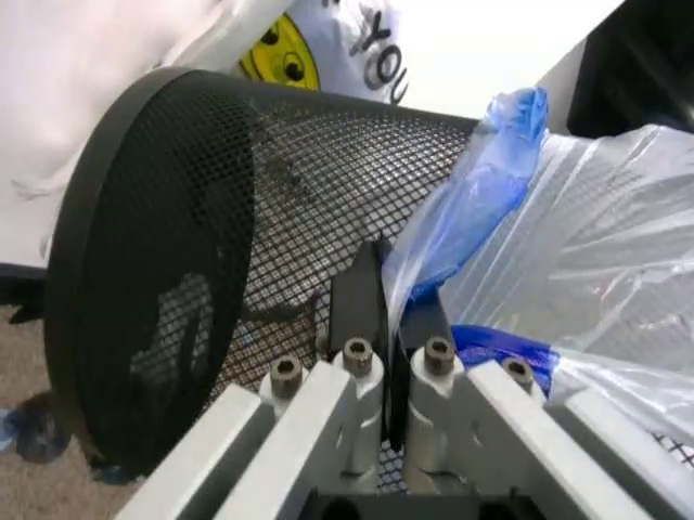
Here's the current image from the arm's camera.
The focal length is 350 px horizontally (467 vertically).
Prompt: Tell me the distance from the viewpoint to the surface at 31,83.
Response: Approx. 27.0 cm

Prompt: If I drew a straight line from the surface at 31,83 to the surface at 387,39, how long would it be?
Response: Approx. 30.4 cm

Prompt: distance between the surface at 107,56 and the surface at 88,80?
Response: Approx. 2.4 cm

